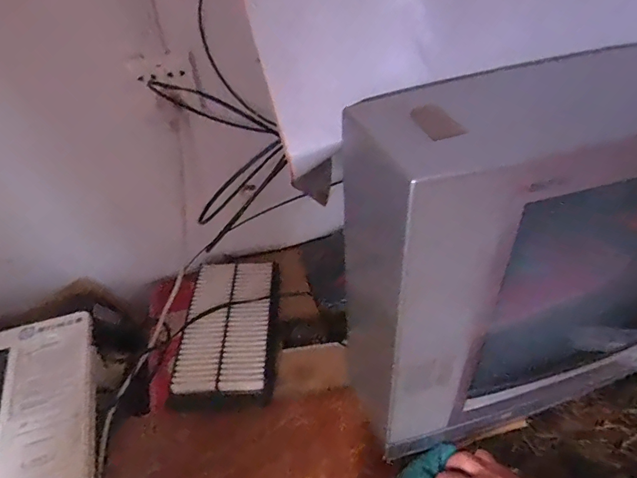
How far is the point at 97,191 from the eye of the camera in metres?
0.713

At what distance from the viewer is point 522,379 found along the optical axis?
67.0 cm

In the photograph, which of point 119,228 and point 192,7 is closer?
point 192,7

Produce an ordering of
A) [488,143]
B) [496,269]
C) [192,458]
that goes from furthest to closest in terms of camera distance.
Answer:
[496,269] > [192,458] > [488,143]

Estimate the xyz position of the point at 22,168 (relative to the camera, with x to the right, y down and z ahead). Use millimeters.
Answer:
(-455, -109, 670)

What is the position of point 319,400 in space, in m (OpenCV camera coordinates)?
(0.001, 0.251, 0.665)

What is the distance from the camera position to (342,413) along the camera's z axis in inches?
25.53

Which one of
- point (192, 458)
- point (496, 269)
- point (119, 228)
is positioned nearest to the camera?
point (192, 458)

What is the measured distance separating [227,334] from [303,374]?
0.144 meters

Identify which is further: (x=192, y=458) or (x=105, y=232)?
(x=105, y=232)

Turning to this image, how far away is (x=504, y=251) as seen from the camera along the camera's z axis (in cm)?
62.6

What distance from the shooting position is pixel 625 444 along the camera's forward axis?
0.579 meters

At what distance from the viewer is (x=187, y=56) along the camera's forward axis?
2.019 feet

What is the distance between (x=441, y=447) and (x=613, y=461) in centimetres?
24.0

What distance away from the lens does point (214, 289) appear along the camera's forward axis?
2.580 ft

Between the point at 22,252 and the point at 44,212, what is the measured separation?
4.12 inches

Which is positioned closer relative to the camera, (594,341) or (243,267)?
(594,341)

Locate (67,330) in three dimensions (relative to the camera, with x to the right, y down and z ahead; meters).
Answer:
(-0.383, 0.140, 0.664)

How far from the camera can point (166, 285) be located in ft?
2.595

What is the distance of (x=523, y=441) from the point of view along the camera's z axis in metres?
0.612

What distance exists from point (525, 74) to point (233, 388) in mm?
555

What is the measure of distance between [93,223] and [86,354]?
24.0cm

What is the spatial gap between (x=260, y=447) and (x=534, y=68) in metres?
0.586
